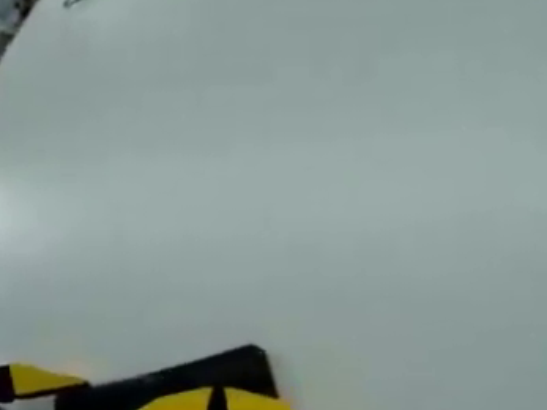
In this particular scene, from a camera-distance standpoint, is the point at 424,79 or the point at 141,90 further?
the point at 141,90

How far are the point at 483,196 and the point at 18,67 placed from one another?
76.6cm

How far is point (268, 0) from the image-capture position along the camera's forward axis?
22.3 centimetres

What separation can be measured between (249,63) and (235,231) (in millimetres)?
112

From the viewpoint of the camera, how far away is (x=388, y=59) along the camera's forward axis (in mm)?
166

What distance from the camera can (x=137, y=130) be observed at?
22.5 centimetres

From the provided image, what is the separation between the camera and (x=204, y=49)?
0.750ft

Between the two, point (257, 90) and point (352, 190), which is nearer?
point (352, 190)

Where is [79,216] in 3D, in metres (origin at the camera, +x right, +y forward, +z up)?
(-0.144, 0.220, -0.007)

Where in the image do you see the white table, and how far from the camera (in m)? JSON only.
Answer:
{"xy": [336, 137], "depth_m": 0.162}

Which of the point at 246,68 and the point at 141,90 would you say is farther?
the point at 141,90

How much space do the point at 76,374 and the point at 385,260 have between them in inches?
7.80

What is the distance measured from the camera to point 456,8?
0.160 meters

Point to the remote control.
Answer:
(164, 391)

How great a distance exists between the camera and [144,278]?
17.6cm

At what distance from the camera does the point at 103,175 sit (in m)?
0.223

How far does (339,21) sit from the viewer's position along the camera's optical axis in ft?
0.618

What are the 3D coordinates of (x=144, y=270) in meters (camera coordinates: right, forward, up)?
(-0.073, 0.178, -0.037)
